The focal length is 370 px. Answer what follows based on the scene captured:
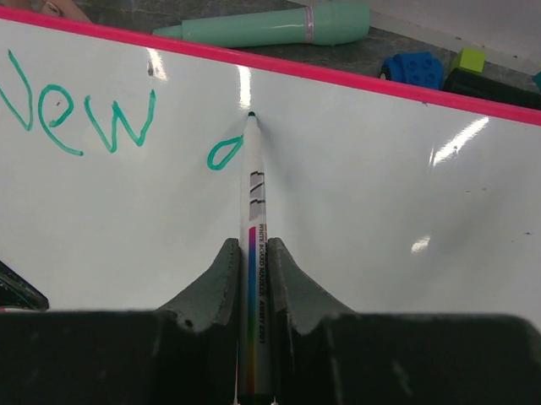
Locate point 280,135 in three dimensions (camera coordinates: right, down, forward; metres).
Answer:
(0.005, -0.033, 0.182)

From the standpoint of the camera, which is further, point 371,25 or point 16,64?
point 371,25

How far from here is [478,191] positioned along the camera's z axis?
0.18 m

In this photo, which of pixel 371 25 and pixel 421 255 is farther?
pixel 371 25

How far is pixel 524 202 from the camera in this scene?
0.18 m

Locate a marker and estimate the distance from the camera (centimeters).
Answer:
(252,190), 14.3 centimeters

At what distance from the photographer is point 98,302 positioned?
0.27 meters

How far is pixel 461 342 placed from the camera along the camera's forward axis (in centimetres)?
3.4

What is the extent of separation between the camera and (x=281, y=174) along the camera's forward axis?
19.2 centimetres

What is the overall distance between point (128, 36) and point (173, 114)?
41 mm

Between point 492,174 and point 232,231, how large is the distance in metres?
0.14

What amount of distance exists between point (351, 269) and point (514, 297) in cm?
8.8

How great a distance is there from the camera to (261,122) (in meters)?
0.18

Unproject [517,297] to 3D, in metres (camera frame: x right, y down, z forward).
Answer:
(0.135, 0.052, 0.202)

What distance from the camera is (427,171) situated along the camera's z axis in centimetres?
17.7

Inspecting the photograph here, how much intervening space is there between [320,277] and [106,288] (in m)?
0.16

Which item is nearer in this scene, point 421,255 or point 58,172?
point 421,255

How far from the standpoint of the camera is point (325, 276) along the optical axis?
0.717 feet
